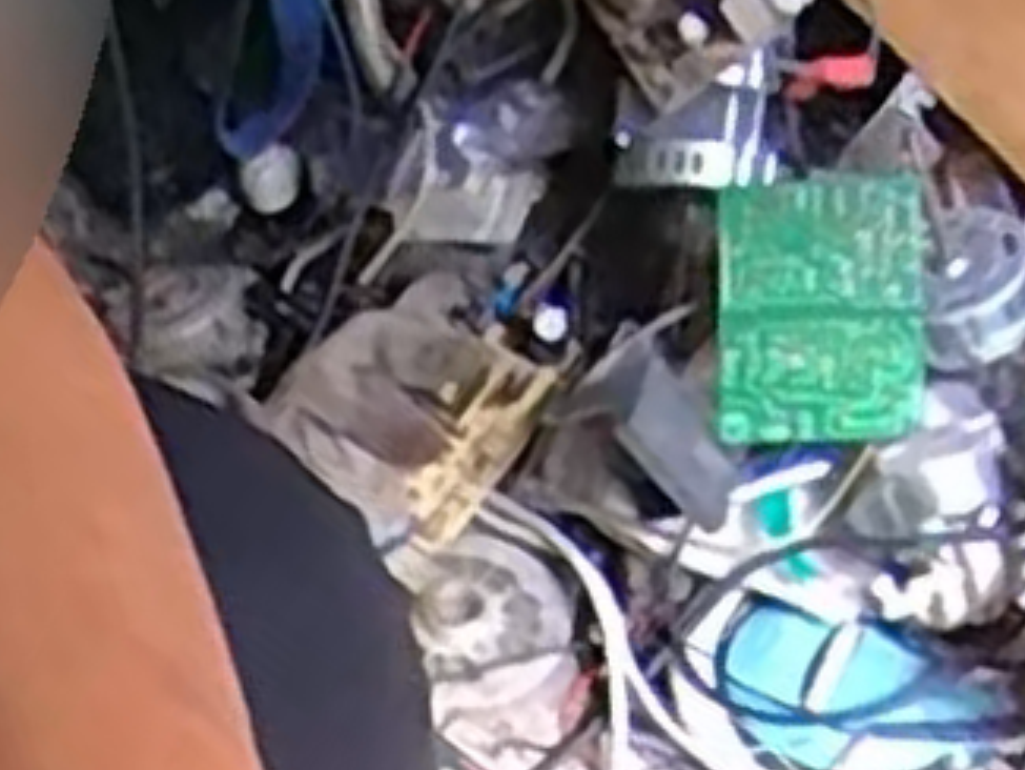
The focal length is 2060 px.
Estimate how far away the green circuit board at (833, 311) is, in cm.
96.1
